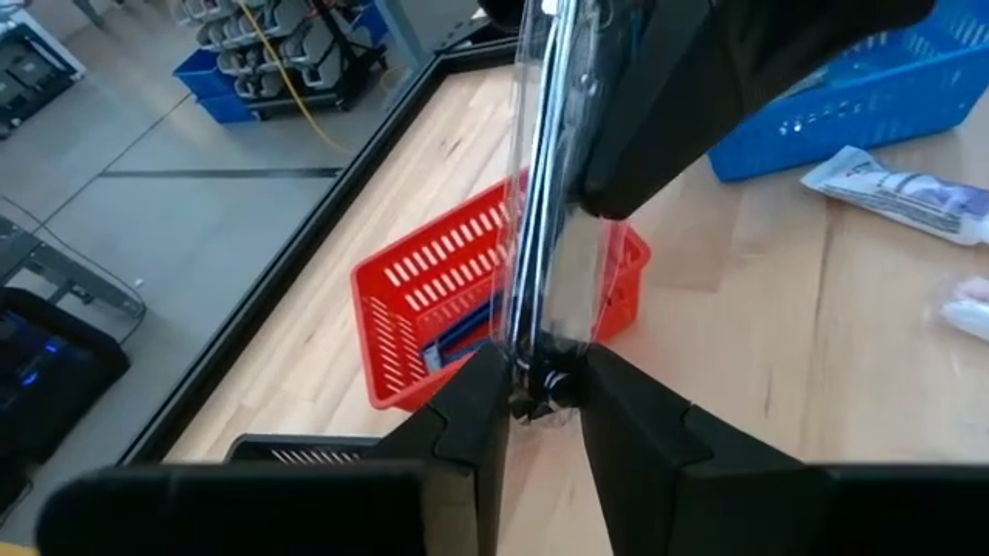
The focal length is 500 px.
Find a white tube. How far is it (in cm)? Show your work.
Position in the image: (943, 207)
Endpoints: (892, 219), (907, 173)
Size in pixels = √((907 - 892)² + (219 - 173)²) = 48 px
True size ≈ 2.3 cm
Distance from the camera = focal length · true size / size in pixels = 500 · 2.3 / 48 = 24.0 cm
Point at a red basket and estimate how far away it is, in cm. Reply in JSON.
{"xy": [421, 284], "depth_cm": 33.2}
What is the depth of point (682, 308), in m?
0.271
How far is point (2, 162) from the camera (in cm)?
425.5
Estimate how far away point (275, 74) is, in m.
2.813
